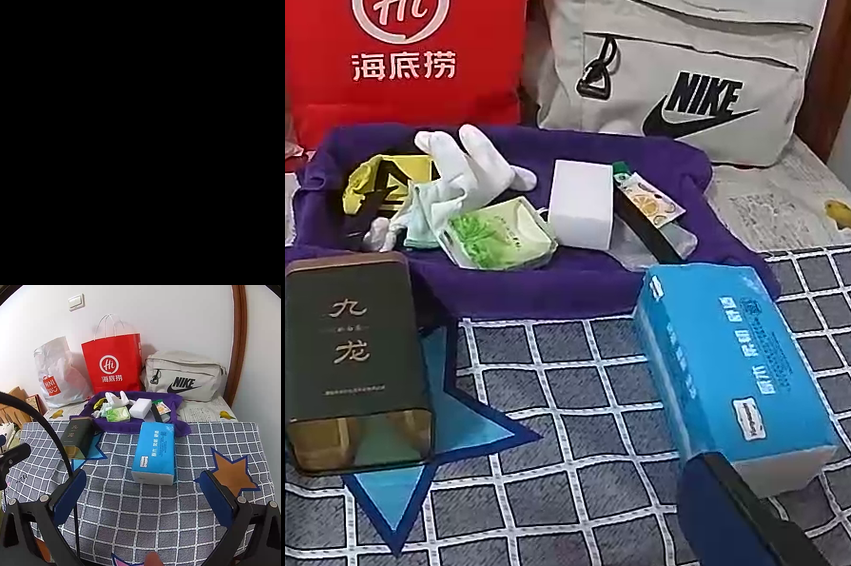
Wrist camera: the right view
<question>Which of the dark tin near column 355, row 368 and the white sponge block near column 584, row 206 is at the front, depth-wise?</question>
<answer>dark tin</answer>
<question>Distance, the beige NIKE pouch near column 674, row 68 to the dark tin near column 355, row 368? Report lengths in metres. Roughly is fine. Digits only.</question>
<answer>0.43</answer>
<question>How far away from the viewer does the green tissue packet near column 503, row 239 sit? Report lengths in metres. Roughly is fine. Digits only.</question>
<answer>0.42</answer>
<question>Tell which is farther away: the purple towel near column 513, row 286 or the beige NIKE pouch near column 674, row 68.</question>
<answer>beige NIKE pouch</answer>
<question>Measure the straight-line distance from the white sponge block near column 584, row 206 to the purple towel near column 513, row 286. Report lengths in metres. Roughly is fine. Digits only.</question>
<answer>0.10</answer>
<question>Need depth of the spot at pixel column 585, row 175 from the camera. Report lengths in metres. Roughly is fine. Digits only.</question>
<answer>0.49</answer>
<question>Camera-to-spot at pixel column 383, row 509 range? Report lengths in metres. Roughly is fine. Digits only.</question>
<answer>0.29</answer>
